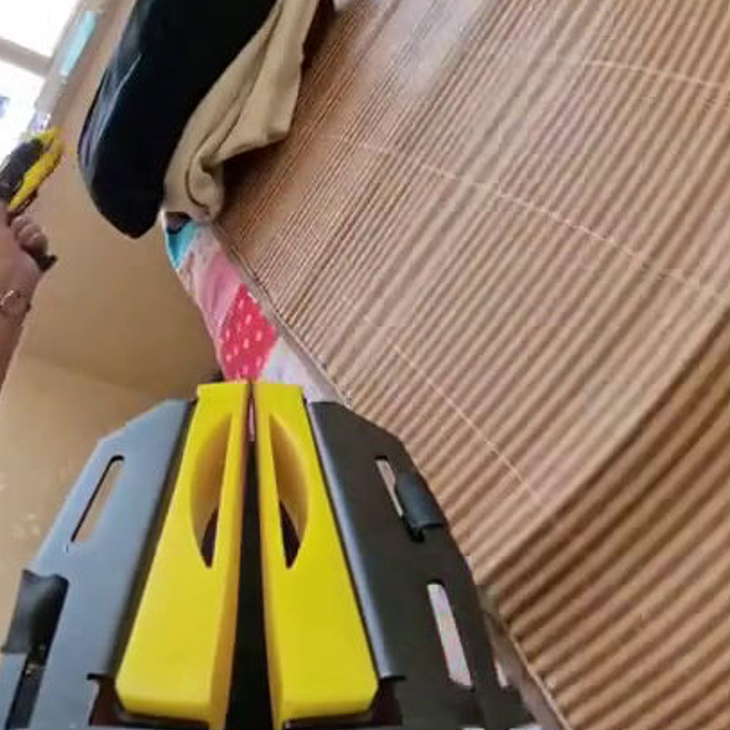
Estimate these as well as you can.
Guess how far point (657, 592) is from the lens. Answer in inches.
I'd estimate 6.0 inches.
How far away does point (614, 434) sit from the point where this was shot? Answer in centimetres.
Looks like 19.0 centimetres.
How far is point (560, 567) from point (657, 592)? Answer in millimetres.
My estimate is 40 millimetres.
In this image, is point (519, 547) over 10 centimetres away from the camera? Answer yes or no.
Yes
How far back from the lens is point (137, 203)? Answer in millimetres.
Roughly 587 millimetres.
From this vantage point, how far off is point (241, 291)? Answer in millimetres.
Maybe 483 millimetres.
